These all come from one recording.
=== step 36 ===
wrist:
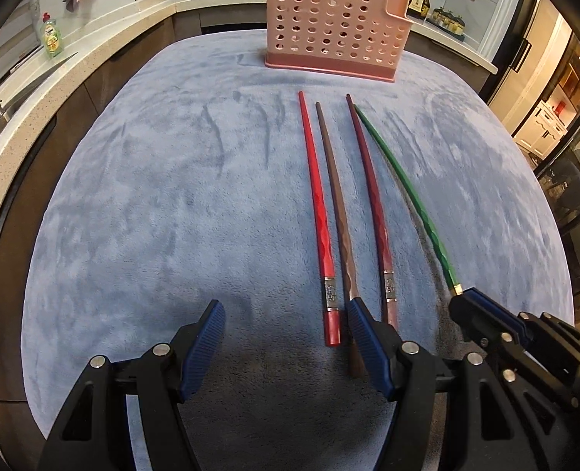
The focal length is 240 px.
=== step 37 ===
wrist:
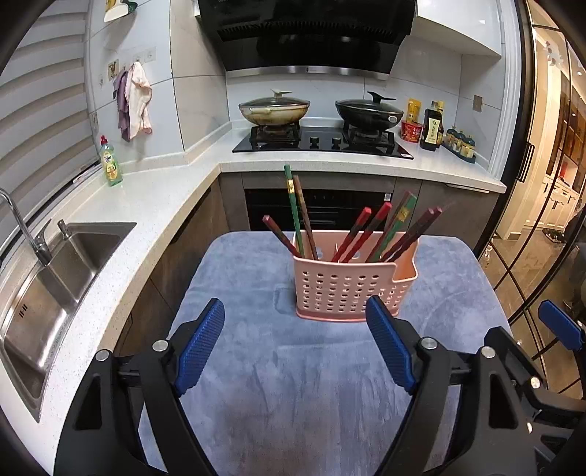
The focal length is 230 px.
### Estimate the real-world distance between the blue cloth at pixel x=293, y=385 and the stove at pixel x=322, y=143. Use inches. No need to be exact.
~35 inches.

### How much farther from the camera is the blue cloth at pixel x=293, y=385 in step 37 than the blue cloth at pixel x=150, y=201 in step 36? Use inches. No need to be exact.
5 inches.

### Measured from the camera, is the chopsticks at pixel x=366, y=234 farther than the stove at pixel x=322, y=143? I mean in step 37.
No.

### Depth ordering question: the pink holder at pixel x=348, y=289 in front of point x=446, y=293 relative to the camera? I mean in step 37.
Yes.

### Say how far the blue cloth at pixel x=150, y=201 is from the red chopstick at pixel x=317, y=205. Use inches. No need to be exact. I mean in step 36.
~5 inches.

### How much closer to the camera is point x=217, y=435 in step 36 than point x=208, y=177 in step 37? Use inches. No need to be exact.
24 inches.

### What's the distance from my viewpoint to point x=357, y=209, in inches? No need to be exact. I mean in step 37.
~35 inches.

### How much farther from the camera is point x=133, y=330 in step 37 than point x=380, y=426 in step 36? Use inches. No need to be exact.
10 inches.

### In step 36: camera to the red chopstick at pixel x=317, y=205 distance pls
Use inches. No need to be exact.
~6 inches.

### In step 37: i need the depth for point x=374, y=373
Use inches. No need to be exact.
~11 inches.

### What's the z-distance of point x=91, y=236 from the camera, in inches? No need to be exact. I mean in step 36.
~5 inches.

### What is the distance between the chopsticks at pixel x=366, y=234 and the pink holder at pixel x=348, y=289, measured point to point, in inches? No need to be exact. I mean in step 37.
~4 inches.

